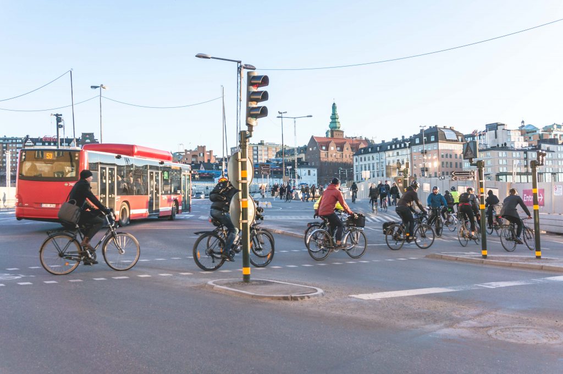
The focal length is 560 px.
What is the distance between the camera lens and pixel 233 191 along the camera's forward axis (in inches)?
432

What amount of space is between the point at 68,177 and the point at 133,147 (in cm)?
436

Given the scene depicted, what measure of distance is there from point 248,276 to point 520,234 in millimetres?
10149

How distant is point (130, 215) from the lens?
2253 cm

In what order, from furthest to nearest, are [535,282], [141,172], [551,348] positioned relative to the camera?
[141,172], [535,282], [551,348]

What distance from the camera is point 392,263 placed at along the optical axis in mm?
12477

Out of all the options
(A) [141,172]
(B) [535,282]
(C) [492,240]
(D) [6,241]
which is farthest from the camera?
(A) [141,172]

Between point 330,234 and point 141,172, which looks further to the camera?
point 141,172

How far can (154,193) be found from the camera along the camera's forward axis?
25156 mm

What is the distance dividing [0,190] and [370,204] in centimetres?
3200

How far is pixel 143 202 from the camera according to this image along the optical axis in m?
23.9

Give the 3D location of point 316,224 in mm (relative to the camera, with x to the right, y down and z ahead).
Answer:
(831, 897, 13438)

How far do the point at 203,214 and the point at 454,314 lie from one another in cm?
2835

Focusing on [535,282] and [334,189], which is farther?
[334,189]

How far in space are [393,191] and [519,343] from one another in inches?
1228

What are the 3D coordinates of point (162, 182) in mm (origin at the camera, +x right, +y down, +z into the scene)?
(-5461, -189, 25891)

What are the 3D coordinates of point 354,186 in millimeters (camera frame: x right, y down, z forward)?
(6256, -71, 48469)

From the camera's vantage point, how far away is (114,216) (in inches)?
405

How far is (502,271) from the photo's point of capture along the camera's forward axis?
11102 mm

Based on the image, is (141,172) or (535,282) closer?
(535,282)

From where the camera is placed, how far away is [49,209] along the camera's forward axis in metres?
19.0

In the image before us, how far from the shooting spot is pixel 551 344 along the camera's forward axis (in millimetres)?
5477

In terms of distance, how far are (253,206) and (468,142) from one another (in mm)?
6265
